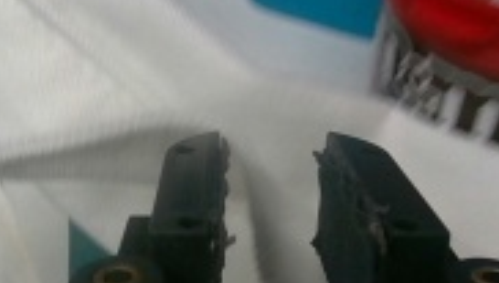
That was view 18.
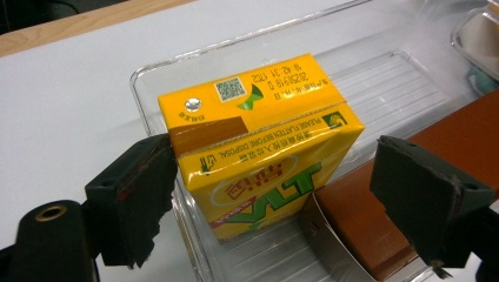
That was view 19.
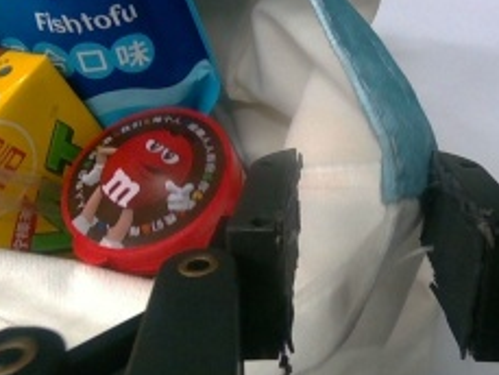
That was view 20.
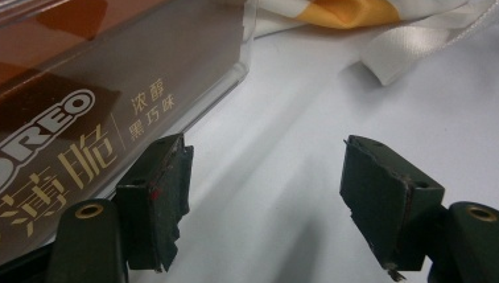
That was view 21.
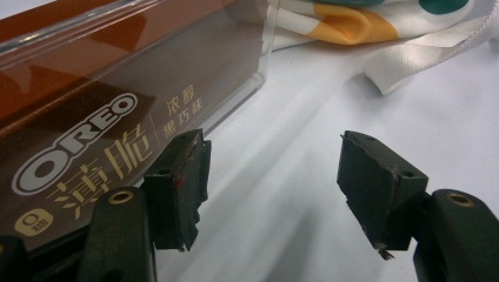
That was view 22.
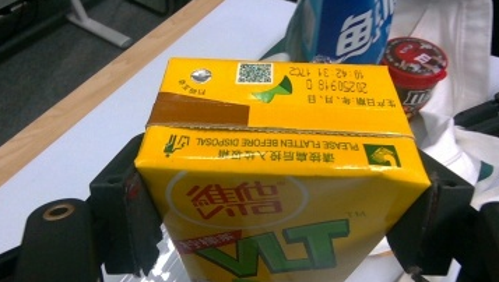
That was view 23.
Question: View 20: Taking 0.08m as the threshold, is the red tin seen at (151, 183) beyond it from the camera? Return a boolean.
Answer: True

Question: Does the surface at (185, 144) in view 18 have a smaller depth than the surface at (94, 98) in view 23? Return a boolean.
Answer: True

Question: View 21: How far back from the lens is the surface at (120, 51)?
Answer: 0.084m.

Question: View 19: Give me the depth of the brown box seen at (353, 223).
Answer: 0.120m.

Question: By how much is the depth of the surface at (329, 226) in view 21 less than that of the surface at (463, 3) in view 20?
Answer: 0.183m.

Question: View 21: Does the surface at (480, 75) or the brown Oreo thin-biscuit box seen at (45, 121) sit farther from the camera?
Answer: The surface at (480, 75).

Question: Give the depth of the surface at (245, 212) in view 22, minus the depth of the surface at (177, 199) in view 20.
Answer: -0.055m.

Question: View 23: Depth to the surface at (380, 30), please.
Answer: 0.252m.

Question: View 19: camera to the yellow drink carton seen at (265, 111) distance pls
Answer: 0.087m.

